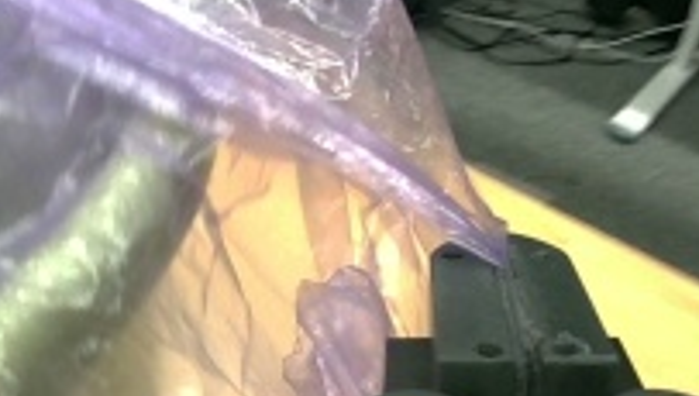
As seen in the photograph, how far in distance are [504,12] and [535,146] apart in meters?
0.57

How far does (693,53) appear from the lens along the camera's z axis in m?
1.71

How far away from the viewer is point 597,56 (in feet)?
5.99

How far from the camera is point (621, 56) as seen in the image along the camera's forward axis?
6.012 feet

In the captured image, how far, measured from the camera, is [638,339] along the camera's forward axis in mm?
329

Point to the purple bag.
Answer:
(46, 15)

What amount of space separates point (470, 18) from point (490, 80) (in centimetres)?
27.7

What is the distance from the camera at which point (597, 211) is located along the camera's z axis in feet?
4.56

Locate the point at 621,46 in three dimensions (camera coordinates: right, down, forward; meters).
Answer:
(0.690, -0.383, 1.852)

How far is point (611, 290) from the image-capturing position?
35.0 centimetres

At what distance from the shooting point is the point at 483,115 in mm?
1610

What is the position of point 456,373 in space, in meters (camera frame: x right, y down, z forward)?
(0.011, 0.018, 0.075)

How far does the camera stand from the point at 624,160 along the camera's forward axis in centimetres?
151.8

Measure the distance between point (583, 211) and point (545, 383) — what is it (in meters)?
1.38
